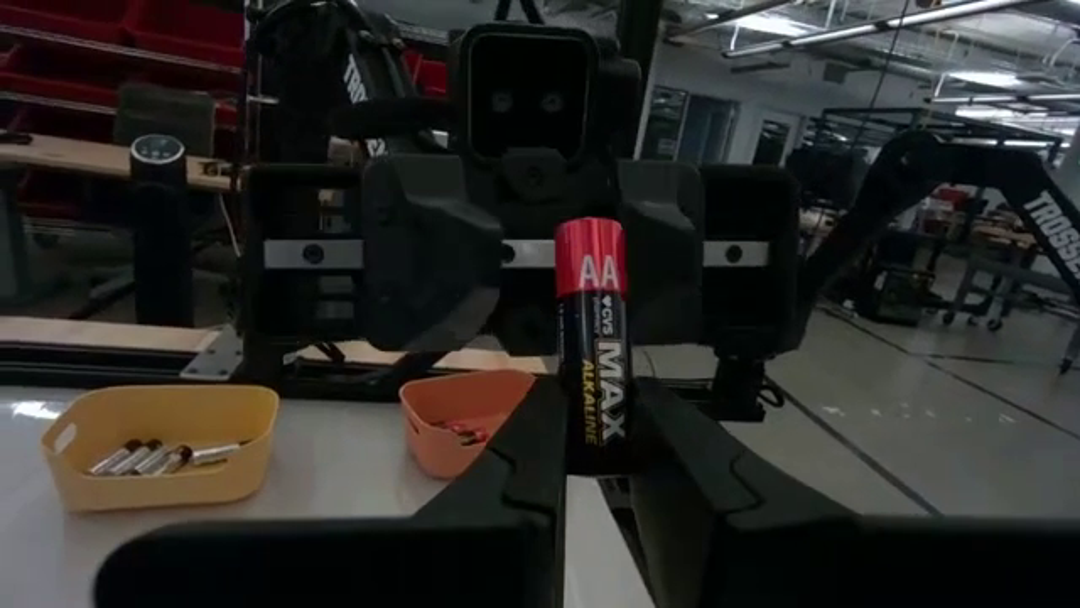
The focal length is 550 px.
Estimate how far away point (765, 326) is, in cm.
19.6
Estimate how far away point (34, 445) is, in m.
0.47
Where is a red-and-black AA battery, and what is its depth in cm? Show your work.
Pixel: (591, 244)
Endpoints: (587, 218), (601, 474)
Apparent size = sqrt((601 - 587)**2 + (474 - 218)**2) = 256 px
Real size ~ 5.2 cm
Depth = focal length * real size / apparent size = 550 * 5.2 / 256 = 11.2 cm
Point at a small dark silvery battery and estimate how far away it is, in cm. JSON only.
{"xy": [110, 461], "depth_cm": 45.1}
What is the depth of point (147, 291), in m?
1.50
